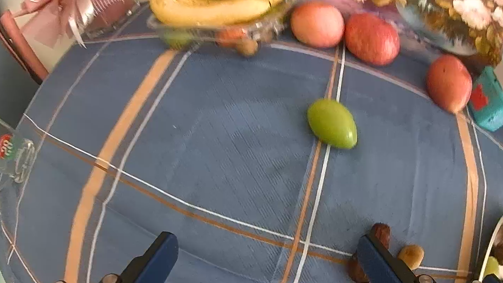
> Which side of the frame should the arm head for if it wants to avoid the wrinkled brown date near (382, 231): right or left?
Left.
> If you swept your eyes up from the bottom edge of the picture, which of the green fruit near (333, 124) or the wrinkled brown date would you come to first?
The wrinkled brown date.
